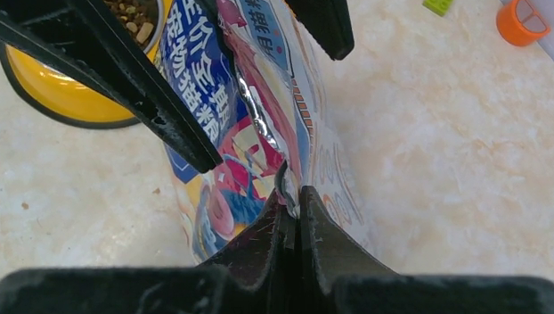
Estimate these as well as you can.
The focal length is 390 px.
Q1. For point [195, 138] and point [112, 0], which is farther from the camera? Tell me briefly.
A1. Point [112, 0] is farther.

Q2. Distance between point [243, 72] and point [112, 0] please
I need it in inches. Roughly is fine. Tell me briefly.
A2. 14 inches or so.

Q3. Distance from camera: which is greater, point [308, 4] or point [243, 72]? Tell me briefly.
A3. Looks like point [243, 72].

